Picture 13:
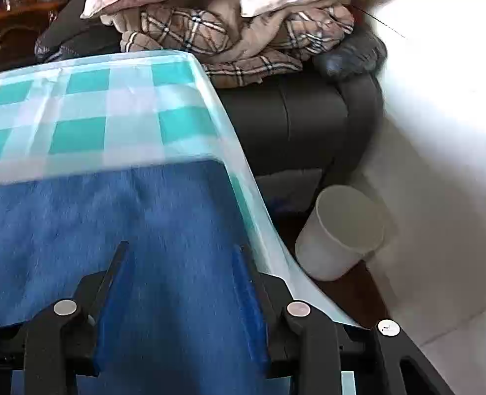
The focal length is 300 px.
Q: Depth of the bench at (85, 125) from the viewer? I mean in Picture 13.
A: 0.272m
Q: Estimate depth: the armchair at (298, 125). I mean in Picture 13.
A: 0.681m
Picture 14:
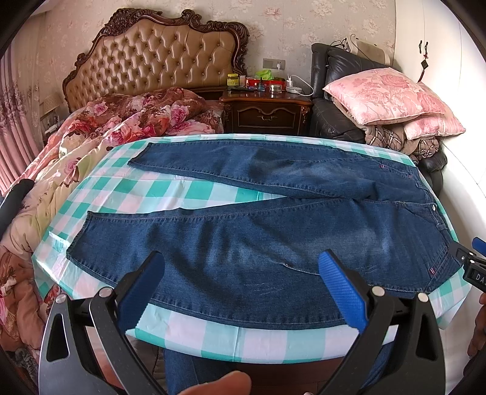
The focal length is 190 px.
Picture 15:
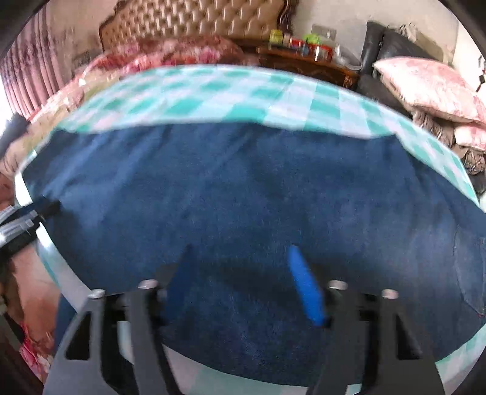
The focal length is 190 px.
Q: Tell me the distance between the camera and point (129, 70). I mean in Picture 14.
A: 1.115m
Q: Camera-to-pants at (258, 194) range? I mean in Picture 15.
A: 0.153m
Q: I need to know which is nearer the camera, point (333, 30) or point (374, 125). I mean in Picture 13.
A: point (333, 30)
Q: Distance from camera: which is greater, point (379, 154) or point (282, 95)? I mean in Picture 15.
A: point (282, 95)
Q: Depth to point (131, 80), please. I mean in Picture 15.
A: 0.436m
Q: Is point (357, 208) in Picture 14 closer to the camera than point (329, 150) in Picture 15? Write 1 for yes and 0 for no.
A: 0
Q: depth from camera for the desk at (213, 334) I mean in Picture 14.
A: 0.208m
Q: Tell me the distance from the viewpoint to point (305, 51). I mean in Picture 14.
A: 1.030m
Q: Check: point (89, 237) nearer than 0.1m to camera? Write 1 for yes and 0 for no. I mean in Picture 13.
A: 0
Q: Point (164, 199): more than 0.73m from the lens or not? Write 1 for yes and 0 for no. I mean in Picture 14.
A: 0
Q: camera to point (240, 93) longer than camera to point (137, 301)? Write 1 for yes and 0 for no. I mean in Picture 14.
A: 1
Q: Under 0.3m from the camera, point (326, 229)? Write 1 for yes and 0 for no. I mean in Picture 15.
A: 1
